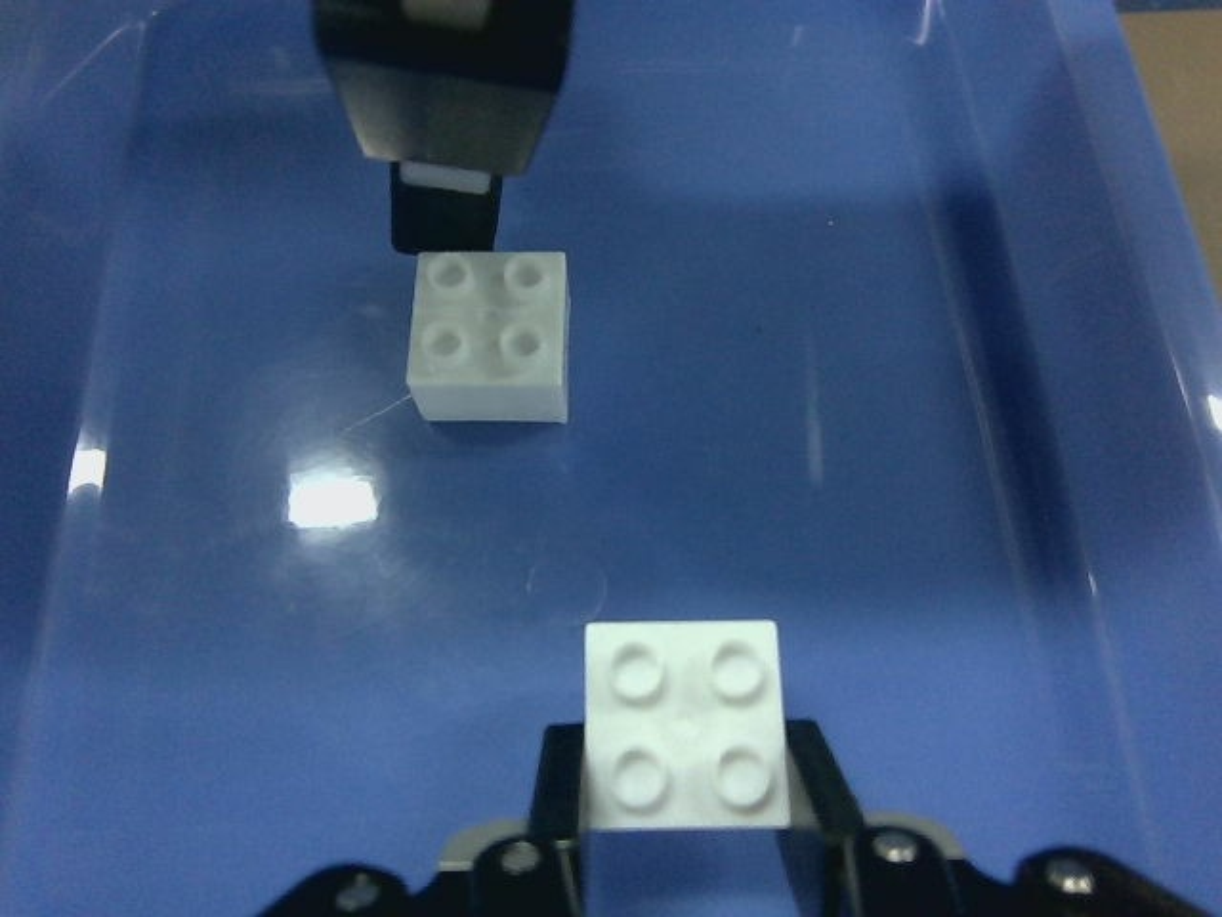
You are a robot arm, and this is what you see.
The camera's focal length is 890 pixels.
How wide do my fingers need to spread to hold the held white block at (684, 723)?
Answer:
In reality, the held white block at (684, 723) is 3.1 cm wide.
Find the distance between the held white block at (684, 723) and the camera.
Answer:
The held white block at (684, 723) has a depth from the camera of 13.9 cm.
